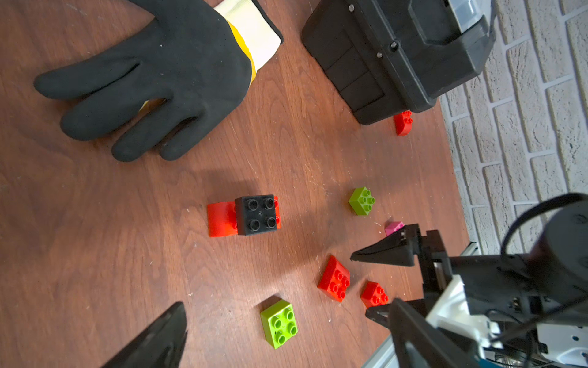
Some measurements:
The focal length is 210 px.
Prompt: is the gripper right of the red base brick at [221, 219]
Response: yep

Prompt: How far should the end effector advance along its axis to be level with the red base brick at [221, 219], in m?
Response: 0.108 m

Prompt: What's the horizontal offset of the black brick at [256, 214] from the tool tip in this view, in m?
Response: left 0.029 m

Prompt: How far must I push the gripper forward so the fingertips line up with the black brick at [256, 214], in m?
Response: 0.092 m

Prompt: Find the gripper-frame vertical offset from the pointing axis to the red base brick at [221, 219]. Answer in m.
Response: down 0.029 m

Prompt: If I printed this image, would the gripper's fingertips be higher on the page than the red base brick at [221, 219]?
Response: nope

